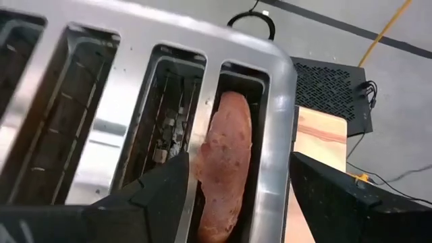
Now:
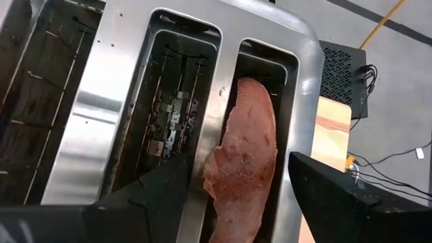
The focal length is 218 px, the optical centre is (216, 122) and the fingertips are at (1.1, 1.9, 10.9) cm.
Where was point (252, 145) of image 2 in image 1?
[229, 139]
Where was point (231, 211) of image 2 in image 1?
[214, 192]
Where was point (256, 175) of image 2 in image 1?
[233, 162]
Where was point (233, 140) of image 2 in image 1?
[215, 136]
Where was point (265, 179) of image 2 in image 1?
[241, 165]
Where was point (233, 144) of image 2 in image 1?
[214, 138]
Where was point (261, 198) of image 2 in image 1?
[238, 180]
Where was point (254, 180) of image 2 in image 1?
[231, 165]
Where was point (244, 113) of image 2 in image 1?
[223, 116]
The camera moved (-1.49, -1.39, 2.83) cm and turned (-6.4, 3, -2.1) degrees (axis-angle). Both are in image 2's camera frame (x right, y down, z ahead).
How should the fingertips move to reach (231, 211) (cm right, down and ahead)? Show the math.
Same point in image 1: (214, 192)
Lens distortion: small
With the camera's turn undone = (214, 192) rotated by (6.4, -3, 2.1) degrees = (201, 166)
Parallax in y = 166 − 211 = -45 px
Pixels from centre = 166 − 122 = 44 px
Depth = (focal length × move down − pixels from centre × move ahead) ÷ parallax = (218 × (-1.39) − 44 × 2.83) ÷ (-45) = (-303.02 − 124.52) ÷ (-45) = -427.54 ÷ (-45) = 9.5 cm
Right of the camera = (x − centre x) × depth ÷ focal length = (231 − 216) × 9.5 ÷ 218 = 0.7 cm
Down from the camera = (y − centre y) × depth ÷ focal length = (211 − 122) × 9.5 ÷ 218 = 3.9 cm
Offset = (right, down, depth) − fingertips = (0.7, 3.9, 9.5) − (1.1, 1.9, 10.9) = (-0.4, 2.0, -1.4) cm
If I closed now, would that point be between the fingertips? maybe
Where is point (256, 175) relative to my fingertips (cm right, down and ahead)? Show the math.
Same point in image 1: (233, 162)
Lens distortion: small
With the camera's turn undone = (233, 162) rotated by (6.4, -3, 2.1) degrees = (220, 138)
Parallax in y = 138 − 175 = -37 px
Pixels from centre = 138 − 122 = 16 px
Depth = (focal length × move down − pixels from centre × move ahead) ÷ parallax = (218 × (-1.39) − 16 × 2.83) ÷ (-37) = (-303.02 − 45.28) ÷ (-37) = -348.3 ÷ (-37) = 9.4 cm
Right of the camera = (x − centre x) × depth ÷ focal length = (256 − 216) × 9.4 ÷ 218 = 1.7 cm
Down from the camera = (y − centre y) × depth ÷ focal length = (175 − 122) × 9.4 ÷ 218 = 2.3 cm
Offset = (right, down, depth) − fingertips = (1.7, 2.3, 9.4) − (1.1, 1.9, 10.9) = (0.6, 0.4, -1.5) cm
If I closed now, would that point be between the fingertips? yes
